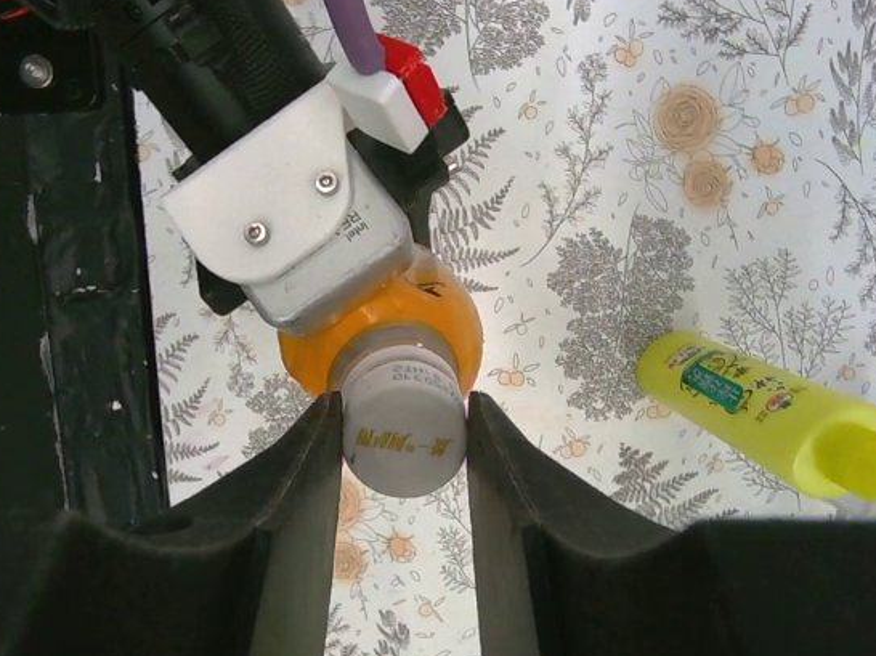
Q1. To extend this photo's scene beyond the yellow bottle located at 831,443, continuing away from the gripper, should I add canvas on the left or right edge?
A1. right

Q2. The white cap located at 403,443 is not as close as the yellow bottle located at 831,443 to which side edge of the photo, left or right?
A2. right

